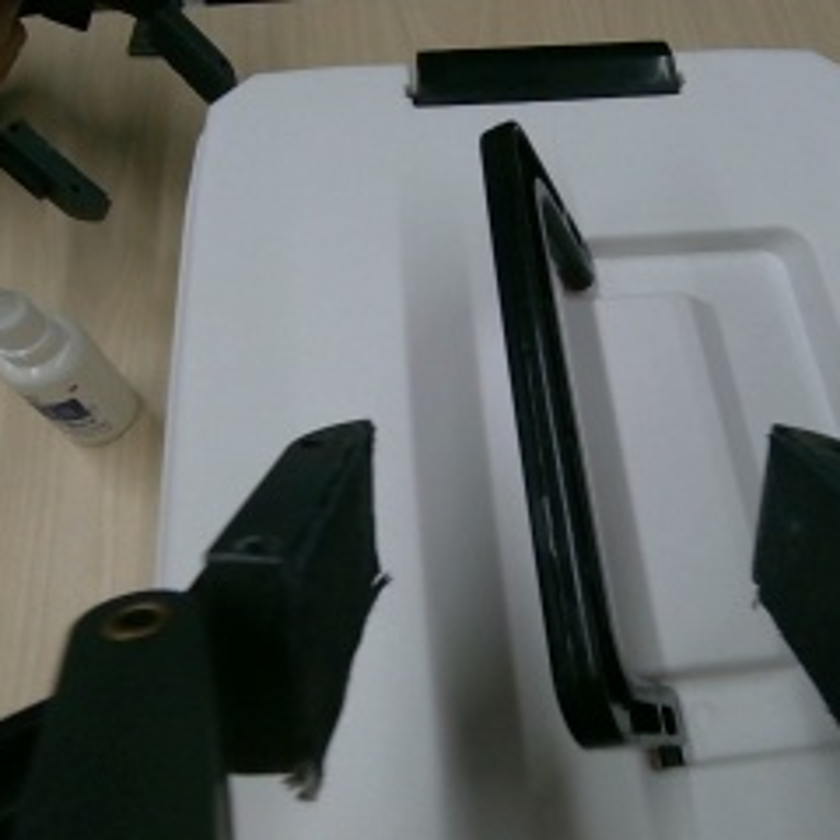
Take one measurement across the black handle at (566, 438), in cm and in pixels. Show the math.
Real size ≈ 11.2 cm
Edge pixels: (506, 124), (625, 739)
Size in the image = √((625 − 506)² + (739 − 124)²) = 626 px
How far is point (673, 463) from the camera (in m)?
0.15
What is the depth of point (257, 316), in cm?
16.1
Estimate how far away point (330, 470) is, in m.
0.08
